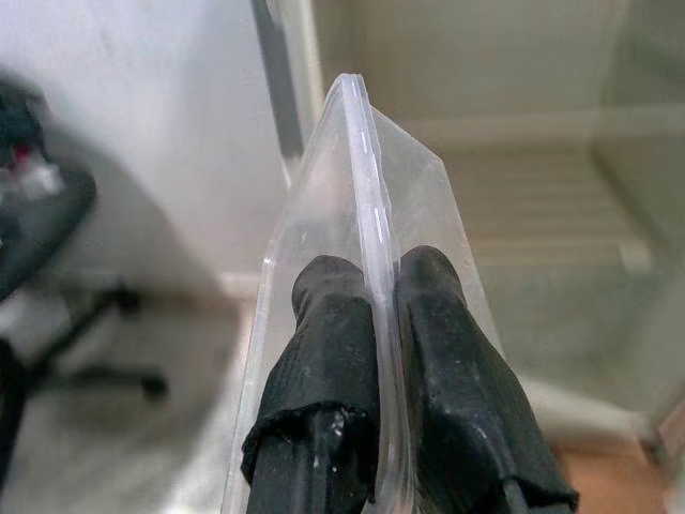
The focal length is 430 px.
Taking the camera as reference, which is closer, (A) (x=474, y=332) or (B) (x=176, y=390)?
(A) (x=474, y=332)

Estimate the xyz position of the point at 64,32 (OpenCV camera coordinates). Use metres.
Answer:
(-0.470, -0.365, 0.725)

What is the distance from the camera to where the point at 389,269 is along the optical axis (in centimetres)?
8.5

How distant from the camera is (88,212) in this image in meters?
0.76

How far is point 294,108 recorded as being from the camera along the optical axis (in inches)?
11.47

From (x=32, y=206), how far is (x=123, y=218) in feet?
0.79

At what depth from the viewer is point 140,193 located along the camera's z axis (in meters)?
0.90

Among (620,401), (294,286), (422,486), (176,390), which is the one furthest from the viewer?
(176,390)

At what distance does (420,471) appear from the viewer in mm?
62

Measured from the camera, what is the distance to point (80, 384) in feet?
2.86

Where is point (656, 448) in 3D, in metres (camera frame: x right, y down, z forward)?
(0.396, 0.252, 0.545)

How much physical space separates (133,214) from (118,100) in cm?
25.2

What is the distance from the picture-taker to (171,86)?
75.4 centimetres

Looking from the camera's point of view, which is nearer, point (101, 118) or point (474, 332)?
point (474, 332)

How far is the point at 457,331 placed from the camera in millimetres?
64

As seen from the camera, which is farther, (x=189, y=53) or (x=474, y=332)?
(x=189, y=53)

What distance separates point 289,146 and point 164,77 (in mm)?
563

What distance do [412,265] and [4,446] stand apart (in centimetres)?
103.1

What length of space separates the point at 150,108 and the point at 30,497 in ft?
2.48

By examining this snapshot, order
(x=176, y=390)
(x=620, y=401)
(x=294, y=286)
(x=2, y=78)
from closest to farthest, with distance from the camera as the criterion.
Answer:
(x=294, y=286), (x=620, y=401), (x=2, y=78), (x=176, y=390)

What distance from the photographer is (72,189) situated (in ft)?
2.46

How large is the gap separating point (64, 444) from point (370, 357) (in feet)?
3.42

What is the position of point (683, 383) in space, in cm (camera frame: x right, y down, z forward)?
(38.0, 15.1, 48.2)
